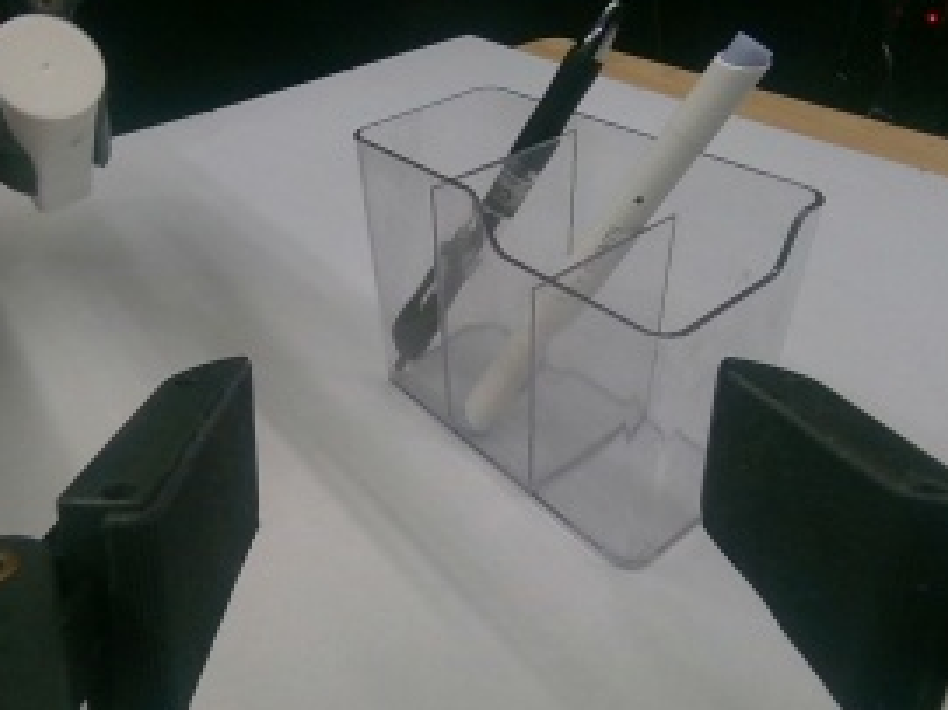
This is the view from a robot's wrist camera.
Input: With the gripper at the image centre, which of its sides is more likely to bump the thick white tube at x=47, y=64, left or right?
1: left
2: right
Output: 1
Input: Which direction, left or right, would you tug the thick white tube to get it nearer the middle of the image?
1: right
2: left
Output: 1
